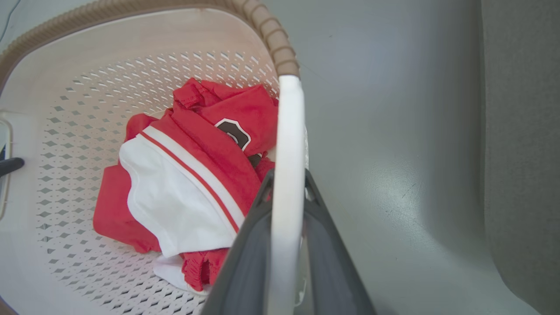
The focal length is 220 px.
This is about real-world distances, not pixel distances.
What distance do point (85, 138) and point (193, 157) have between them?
0.495 feet

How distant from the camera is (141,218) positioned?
0.619ft

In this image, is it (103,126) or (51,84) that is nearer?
(51,84)

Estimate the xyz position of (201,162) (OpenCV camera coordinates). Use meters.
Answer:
(-0.063, 0.004, 0.172)

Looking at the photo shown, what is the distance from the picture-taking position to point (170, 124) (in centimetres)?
18.4

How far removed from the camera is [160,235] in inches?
7.35

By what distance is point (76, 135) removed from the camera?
21.9 centimetres

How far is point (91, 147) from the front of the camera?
9.07 inches

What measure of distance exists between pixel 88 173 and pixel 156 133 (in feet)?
0.405

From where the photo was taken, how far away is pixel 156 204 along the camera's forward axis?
0.591ft

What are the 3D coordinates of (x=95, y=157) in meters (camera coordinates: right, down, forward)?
(-0.205, 0.000, 0.233)

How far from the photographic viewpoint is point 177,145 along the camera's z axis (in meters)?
0.176

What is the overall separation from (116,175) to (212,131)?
116mm

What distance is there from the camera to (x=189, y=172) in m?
0.169

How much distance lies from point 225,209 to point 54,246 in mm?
185

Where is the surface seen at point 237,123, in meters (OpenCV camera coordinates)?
(-0.036, -0.029, 0.185)

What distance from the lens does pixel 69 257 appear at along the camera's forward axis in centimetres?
19.9

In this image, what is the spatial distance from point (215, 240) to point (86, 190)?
0.173 metres

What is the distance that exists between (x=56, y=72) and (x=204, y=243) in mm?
194

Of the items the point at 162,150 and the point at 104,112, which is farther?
the point at 104,112
